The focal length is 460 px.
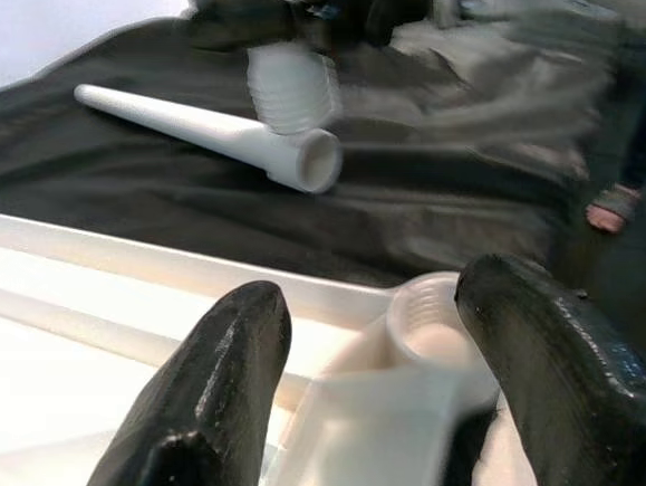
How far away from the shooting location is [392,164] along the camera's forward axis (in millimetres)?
346

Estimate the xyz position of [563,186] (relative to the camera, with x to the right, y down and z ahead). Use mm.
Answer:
(171, -40, 315)

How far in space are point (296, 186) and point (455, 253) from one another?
0.401 feet

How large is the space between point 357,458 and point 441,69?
399mm

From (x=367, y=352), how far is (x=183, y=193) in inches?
8.56

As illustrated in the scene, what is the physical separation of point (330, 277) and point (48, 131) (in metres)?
0.37

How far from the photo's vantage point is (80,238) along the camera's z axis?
27.7 cm

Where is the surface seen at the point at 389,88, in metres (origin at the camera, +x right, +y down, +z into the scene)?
(0.066, -0.150, 0.437)

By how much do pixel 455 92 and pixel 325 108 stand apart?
0.22 metres

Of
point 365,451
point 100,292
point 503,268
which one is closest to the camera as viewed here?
point 503,268

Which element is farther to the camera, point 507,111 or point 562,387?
point 507,111

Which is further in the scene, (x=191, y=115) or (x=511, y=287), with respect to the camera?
(x=191, y=115)

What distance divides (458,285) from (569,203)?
0.24m

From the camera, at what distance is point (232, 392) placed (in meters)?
0.07

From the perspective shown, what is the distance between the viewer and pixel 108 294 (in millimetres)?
257

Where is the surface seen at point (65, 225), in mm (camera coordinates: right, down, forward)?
(-194, -13, 345)

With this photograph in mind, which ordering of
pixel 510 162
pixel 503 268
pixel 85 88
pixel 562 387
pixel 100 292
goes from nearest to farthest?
pixel 562 387, pixel 503 268, pixel 100 292, pixel 510 162, pixel 85 88

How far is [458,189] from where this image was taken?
0.32 metres

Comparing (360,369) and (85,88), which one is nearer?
(360,369)

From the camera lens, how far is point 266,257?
0.29 m

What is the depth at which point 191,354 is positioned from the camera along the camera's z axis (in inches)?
2.73

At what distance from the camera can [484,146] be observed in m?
0.35

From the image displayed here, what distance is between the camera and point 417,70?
46.1 centimetres
